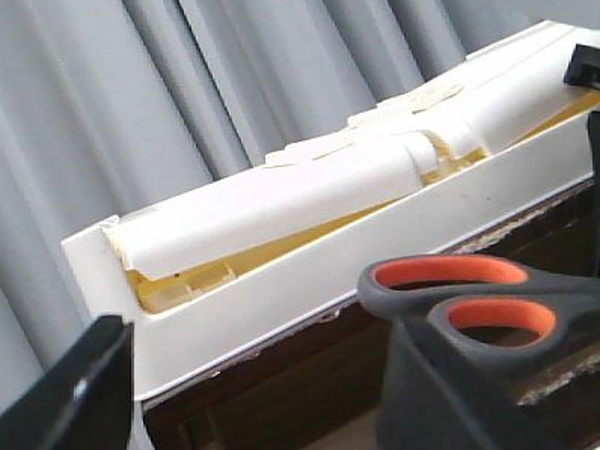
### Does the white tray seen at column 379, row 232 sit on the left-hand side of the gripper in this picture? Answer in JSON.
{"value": false}

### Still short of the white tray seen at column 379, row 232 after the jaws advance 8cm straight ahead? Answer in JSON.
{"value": true}

